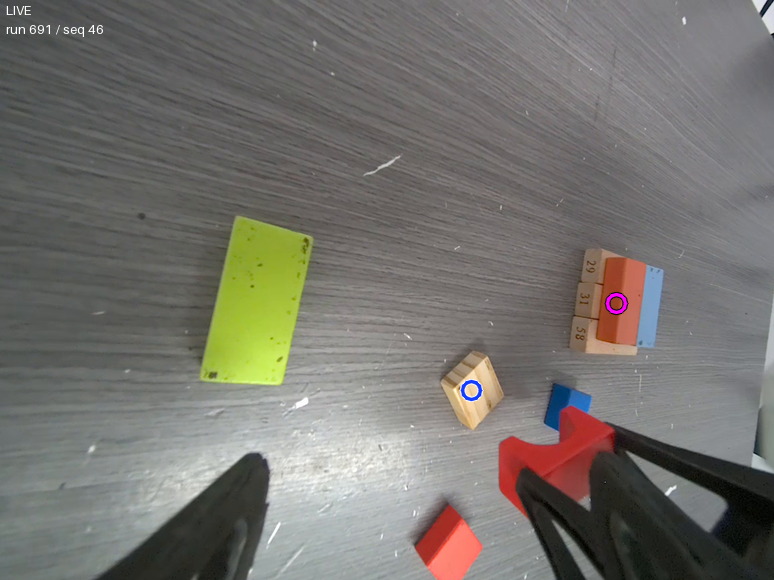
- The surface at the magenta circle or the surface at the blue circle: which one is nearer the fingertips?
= surface at the blue circle
